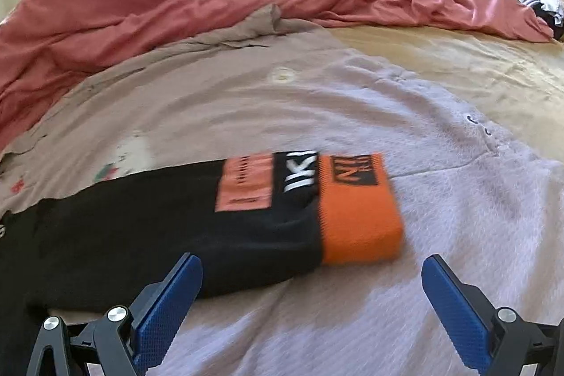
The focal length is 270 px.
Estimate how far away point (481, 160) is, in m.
0.188
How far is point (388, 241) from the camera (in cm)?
15.1
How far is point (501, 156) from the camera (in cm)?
18.5
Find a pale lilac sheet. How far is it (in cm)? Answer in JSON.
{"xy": [358, 355], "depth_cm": 12.0}
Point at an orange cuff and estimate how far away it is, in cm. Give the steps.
Location: (358, 218)
Edges: (319, 211), (397, 206)
Span in the image = sqrt((397 - 319)^2 + (211 - 206)^2) = 78 px
Physical span: about 4.9 cm
Distance from the camera = focal length * physical span / span in the image = 270 * 4.9 / 78 = 17.0 cm
